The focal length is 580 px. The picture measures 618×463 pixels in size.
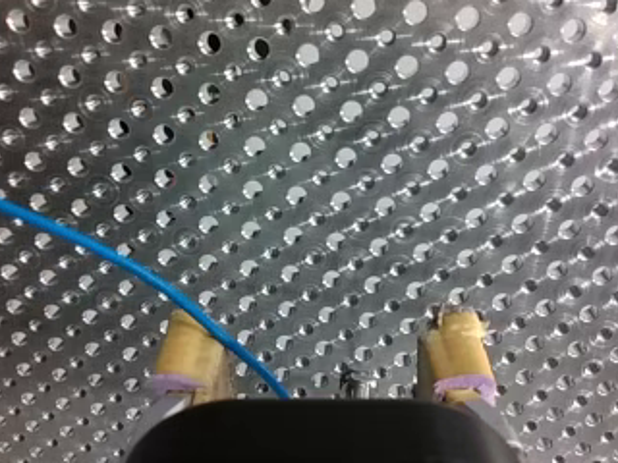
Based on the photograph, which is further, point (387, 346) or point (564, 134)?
point (387, 346)

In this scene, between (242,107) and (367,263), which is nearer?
(242,107)

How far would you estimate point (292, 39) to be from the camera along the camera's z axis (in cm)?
23.5

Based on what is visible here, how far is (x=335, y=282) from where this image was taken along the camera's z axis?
0.277m

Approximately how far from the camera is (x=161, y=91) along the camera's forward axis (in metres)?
0.251

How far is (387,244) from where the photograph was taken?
26.5cm

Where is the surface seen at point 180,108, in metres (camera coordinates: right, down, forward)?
(-0.055, -0.052, 0.251)

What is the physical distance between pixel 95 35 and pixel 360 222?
0.136 m

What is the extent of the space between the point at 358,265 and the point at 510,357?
0.089 meters

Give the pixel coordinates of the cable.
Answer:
(51, 226)

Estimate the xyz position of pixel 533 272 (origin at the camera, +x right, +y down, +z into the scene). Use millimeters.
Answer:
(102, 19, 263)

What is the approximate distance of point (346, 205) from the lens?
26.1 centimetres

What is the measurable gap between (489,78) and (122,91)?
0.152 metres

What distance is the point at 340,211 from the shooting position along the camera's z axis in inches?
10.25

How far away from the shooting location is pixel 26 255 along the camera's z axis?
0.951ft

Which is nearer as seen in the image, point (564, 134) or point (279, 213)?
point (564, 134)

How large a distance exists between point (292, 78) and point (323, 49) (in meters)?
0.017

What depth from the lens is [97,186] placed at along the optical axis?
0.884 feet
